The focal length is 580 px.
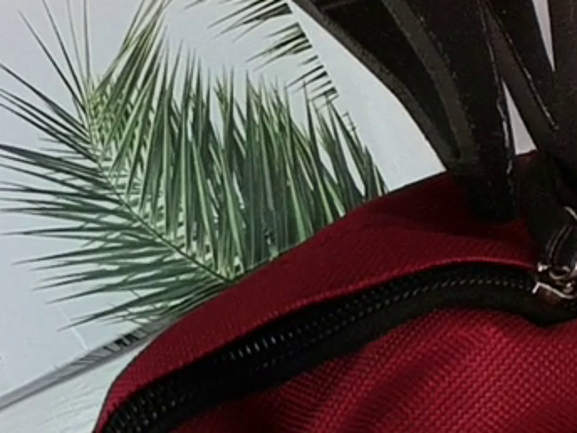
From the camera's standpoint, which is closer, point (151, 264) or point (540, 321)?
point (540, 321)

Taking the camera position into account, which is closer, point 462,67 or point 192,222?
point 462,67

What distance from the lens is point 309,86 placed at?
0.183 m

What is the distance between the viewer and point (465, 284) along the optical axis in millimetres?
86

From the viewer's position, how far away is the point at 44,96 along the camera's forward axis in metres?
0.209

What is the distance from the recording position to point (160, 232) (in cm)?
19.3

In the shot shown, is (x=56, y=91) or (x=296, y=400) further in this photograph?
(x=56, y=91)

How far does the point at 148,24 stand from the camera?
0.657 feet

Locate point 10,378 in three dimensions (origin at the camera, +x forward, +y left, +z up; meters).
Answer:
(0.206, 0.111, -0.063)

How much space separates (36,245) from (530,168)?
0.577ft

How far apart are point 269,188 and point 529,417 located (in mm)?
117

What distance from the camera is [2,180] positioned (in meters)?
0.212

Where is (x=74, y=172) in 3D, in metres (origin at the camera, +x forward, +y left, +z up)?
(0.203, 0.078, 0.018)

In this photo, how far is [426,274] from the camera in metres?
0.085

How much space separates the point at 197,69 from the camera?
0.637ft

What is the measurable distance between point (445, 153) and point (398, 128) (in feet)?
0.221

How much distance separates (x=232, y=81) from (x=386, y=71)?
8.4 cm

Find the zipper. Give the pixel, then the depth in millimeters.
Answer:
[274,348], 84 millimeters
